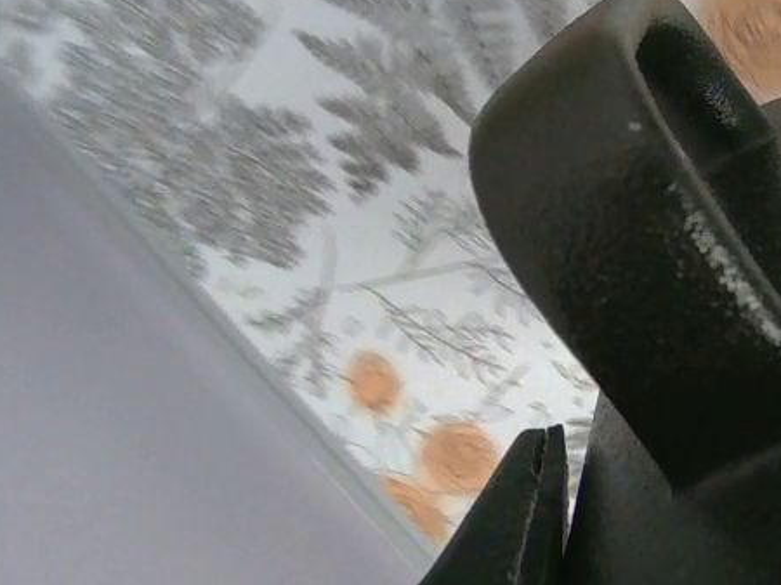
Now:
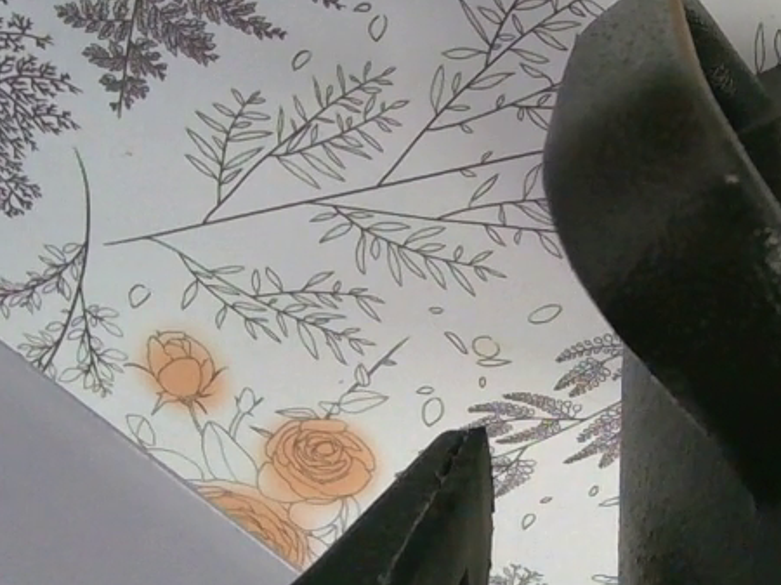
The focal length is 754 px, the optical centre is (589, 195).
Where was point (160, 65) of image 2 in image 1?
[385, 174]
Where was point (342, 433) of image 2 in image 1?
[478, 437]
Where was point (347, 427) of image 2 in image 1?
[482, 433]
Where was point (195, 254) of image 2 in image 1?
[391, 298]
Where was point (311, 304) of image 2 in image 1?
[464, 337]
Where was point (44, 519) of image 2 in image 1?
[266, 497]
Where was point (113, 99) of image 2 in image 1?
[356, 195]
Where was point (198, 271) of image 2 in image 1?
[392, 311]
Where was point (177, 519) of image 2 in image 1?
[356, 503]
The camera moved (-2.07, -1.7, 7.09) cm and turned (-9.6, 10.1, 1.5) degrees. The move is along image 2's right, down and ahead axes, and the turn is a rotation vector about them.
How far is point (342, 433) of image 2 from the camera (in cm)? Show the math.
Same point in image 1: (478, 437)
Lens distortion: small
Without the rotation = (478, 437) rotated by (9.6, -10.1, -1.5) degrees = (349, 315)
Disparity in y = 315 - 433 = -118 px
Pixels from centre = 315 - 195 = 120 px
Depth = (focal length × move down - pixels from centre × move ahead) / disparity = (754 × (-1.7) - 120 × 7.09) / (-118) = (-1281.8 - 850.8) / (-118) = -2132.6 / (-118) = 18.1 cm
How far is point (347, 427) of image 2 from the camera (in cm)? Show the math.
Same point in image 1: (482, 433)
Lens distortion: small
Without the rotation = (482, 433) rotated by (9.6, -10.1, -1.5) degrees = (353, 311)
Disparity in y = 311 - 427 = -116 px
Pixels from centre = 311 - 195 = 116 px
Depth = (focal length × move down - pixels from centre × move ahead) / disparity = (754 × (-1.7) - 116 × 7.09) / (-116) = (-1281.8 - 822.44) / (-116) = -2104.24 / (-116) = 18.1 cm
